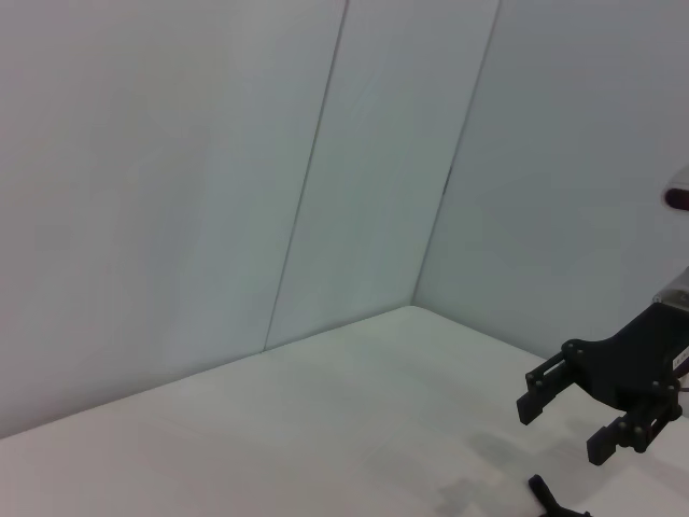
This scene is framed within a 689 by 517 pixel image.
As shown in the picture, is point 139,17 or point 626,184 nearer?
point 139,17

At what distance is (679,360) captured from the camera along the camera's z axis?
0.454 m

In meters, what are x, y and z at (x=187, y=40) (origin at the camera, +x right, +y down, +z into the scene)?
(-0.111, -0.165, 0.491)

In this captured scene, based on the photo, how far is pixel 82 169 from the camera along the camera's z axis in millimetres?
459

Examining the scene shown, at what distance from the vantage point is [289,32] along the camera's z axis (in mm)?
579

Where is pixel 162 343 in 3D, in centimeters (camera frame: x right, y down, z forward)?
(-15.7, 7.3, 59.1)

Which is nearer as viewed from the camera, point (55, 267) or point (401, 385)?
point (55, 267)

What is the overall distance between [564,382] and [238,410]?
0.281 m

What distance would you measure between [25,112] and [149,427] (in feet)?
0.861

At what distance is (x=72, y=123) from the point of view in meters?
0.439

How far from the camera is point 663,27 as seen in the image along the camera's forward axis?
0.831 meters

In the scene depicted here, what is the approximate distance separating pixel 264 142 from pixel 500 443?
378 millimetres

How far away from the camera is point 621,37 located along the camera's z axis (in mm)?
857

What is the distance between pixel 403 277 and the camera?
0.984 metres

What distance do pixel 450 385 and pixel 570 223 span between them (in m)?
0.309

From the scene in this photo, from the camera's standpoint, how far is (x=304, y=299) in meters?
0.766
